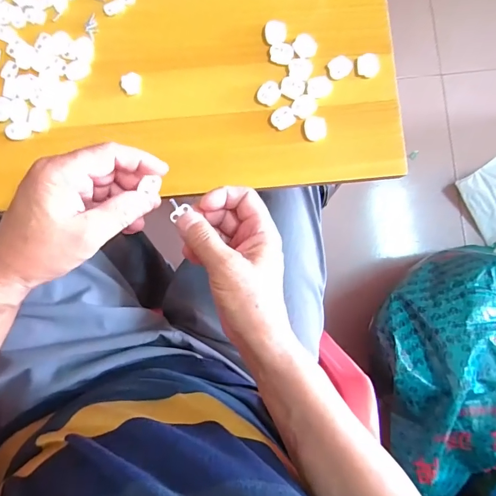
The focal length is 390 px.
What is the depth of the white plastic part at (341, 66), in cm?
37.7
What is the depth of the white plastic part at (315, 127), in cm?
37.3
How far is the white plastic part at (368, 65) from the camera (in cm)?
37.7
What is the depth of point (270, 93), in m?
0.372
